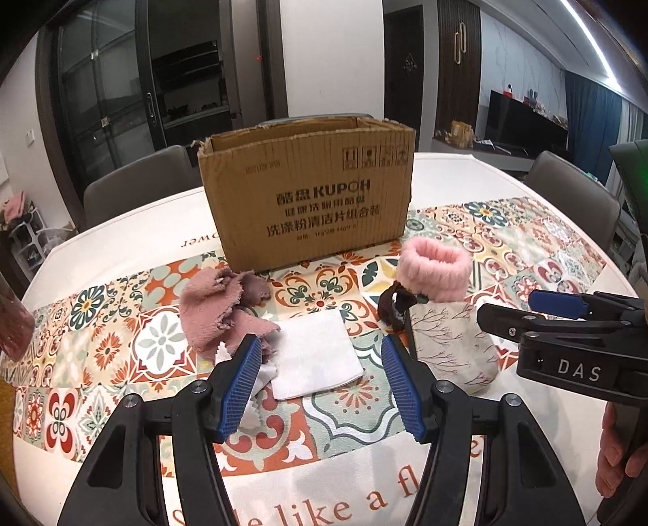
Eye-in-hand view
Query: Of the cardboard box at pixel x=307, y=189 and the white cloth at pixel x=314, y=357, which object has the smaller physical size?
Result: The white cloth
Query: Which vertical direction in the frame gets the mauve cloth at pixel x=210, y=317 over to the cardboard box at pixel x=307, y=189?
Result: Up
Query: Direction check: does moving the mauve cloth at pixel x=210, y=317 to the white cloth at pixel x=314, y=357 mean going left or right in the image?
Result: Right
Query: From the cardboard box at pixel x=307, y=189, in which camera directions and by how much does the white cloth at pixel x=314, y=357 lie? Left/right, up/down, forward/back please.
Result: Right 0.008 metres, down 0.158 metres, back 0.028 metres
